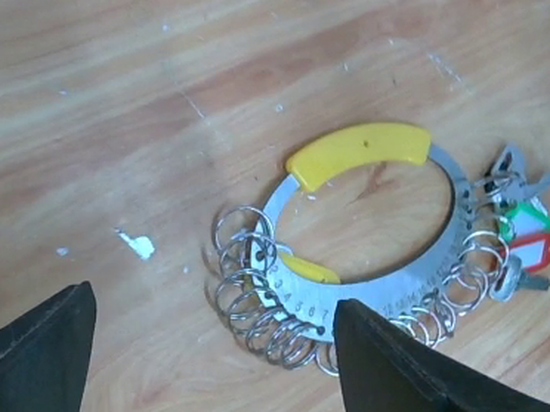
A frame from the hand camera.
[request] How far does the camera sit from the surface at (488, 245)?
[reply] 30.7 cm
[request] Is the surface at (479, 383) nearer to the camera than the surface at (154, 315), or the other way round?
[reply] the surface at (479, 383)
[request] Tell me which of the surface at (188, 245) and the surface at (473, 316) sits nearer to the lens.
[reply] the surface at (188, 245)
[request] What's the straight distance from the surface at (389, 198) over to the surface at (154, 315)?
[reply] 12.4 cm
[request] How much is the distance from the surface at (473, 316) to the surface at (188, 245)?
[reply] 16.9 cm
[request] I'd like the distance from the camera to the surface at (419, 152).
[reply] 27.8 cm
